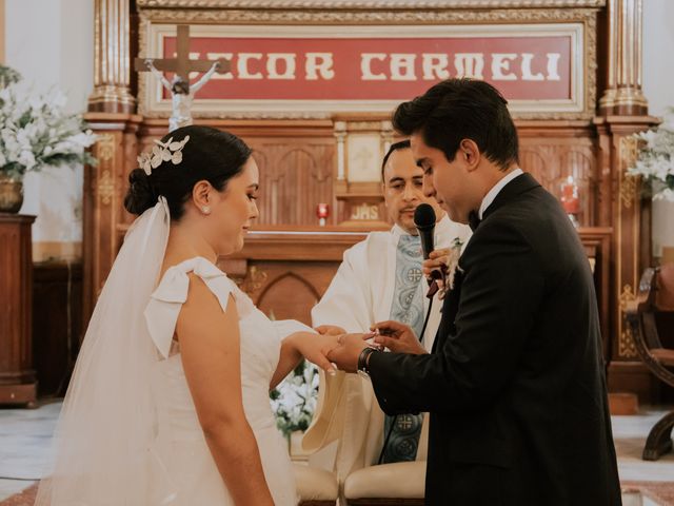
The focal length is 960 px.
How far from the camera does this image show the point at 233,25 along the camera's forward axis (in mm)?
8414

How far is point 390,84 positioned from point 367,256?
474 cm

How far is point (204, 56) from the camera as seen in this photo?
838 cm

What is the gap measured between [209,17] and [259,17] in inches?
17.3

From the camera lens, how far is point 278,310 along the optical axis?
6969mm

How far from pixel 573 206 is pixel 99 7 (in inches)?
169

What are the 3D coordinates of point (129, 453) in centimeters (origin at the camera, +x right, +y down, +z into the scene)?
(-52, 50, 241)

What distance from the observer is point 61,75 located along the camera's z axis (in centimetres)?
822

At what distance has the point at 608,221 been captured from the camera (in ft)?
26.2

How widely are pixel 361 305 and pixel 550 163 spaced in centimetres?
499

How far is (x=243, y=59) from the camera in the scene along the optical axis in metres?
8.45

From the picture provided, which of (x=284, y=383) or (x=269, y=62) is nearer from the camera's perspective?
(x=284, y=383)

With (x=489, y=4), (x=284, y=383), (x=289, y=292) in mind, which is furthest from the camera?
(x=489, y=4)

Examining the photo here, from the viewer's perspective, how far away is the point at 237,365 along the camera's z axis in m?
2.22

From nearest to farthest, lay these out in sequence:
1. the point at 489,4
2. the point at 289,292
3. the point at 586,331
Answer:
the point at 586,331 < the point at 289,292 < the point at 489,4

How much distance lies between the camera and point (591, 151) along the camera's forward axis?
8.27 m

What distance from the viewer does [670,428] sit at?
557 cm

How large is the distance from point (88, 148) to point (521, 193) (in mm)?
6347

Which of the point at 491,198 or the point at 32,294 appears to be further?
the point at 32,294

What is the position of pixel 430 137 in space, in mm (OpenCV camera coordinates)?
(227, -281, 2340)

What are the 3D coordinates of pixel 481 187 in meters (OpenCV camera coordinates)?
(0.35, -0.16, 2.32)

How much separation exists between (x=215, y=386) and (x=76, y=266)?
6273 millimetres

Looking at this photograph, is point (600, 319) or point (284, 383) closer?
point (284, 383)
